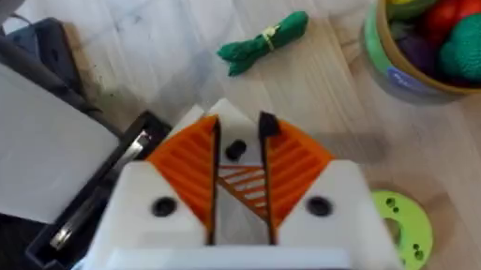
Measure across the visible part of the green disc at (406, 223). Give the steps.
True span ≈ 7.8 cm
Edge pixels: (393, 191), (424, 266)
Span in pixels = √((424 - 393)² + (266 - 191)²) = 81 px
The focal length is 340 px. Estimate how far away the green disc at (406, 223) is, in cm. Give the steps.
Depth = focal length · true span / span in pixels = 340 · 7.8 / 81 = 32.7 cm
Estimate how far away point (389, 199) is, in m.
0.358
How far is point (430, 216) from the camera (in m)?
0.365
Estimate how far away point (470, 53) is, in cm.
28.0
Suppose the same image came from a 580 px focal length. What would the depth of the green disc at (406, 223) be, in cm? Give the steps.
Depth = focal length · true span / span in pixels = 580 · 7.8 / 81 = 55.9 cm
